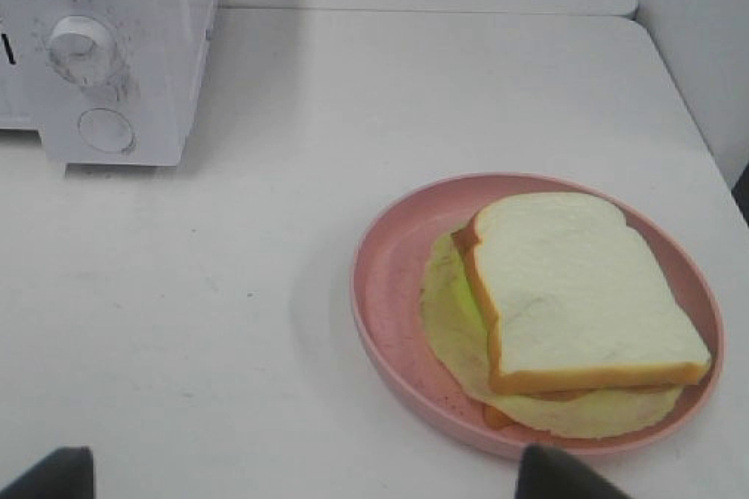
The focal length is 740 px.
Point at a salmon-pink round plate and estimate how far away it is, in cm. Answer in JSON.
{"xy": [393, 250], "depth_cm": 47.2}
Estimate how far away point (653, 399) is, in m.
0.389
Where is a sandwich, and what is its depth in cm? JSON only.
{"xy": [554, 320], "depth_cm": 38.8}
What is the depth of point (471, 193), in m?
0.493
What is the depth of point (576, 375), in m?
0.374
